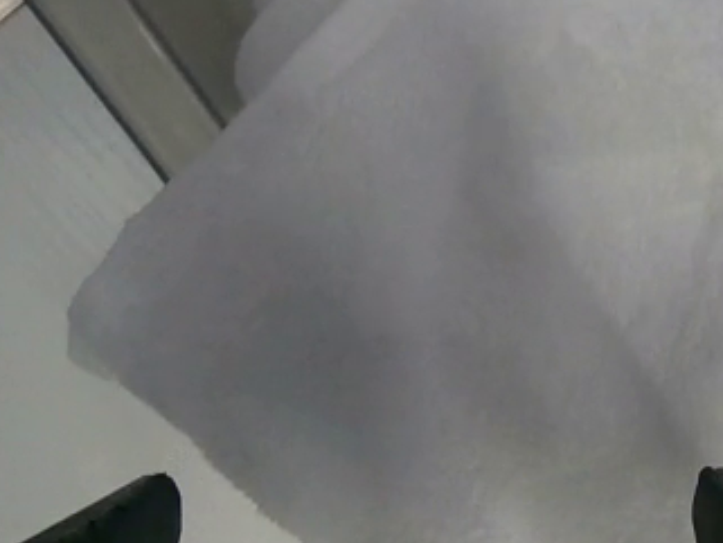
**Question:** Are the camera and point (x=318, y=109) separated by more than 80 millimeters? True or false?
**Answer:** true

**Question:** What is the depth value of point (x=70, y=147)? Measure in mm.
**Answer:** about 268 millimeters

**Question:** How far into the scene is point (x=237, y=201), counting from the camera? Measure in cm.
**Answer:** about 16.5 centimeters

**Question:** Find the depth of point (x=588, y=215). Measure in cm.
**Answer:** about 16.0 centimeters

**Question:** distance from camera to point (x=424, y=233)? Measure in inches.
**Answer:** about 6.5 inches

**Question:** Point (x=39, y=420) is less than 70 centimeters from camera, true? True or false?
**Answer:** true

